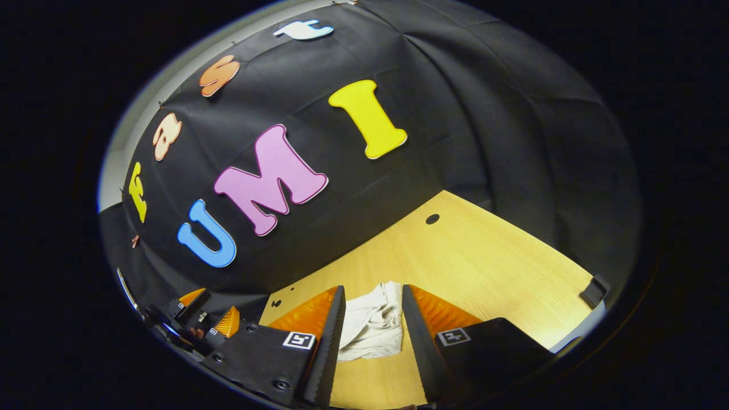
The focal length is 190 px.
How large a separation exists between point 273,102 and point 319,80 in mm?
177

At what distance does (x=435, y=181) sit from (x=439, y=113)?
344 millimetres

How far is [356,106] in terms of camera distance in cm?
53.8

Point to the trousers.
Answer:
(372,322)

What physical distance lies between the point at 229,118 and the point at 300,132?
280 mm

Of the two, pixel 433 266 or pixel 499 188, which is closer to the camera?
pixel 433 266

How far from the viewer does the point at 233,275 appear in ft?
2.163

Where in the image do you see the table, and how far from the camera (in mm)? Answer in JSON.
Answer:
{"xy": [484, 256], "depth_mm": 368}

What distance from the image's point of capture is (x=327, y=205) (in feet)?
2.185

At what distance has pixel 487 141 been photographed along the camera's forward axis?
57.8 cm

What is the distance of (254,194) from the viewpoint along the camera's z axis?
0.562 m

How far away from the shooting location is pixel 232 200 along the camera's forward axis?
539mm

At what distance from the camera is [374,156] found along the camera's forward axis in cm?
63.7

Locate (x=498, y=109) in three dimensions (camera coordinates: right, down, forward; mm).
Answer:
(489, -421, 436)

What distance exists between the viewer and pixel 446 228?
0.561m

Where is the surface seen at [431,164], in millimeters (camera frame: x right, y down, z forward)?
(279, -214, 714)

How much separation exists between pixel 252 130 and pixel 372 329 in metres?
0.753
